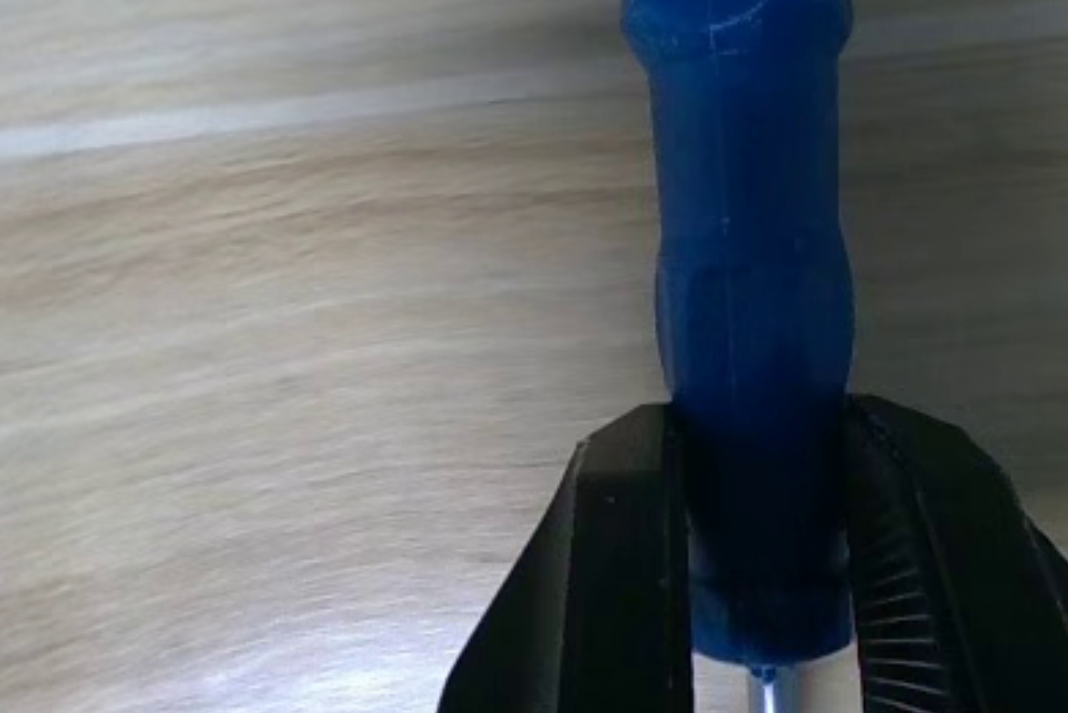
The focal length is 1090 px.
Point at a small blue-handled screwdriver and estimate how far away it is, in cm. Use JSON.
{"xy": [738, 91], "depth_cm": 9.0}
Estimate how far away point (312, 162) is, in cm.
12.3
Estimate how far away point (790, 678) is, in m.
0.112
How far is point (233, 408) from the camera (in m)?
0.124
